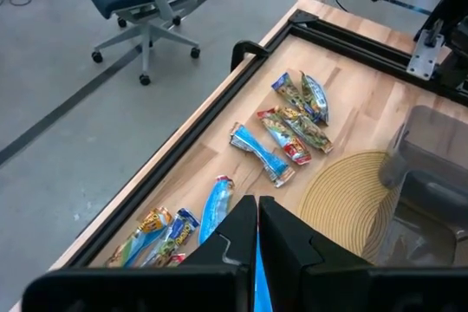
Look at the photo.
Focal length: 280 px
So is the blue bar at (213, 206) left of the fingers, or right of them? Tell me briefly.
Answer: Easy: left.
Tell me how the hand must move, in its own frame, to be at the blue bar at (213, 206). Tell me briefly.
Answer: It's 3.8 cm left, 15.6 cm down and 27.4 cm forward.
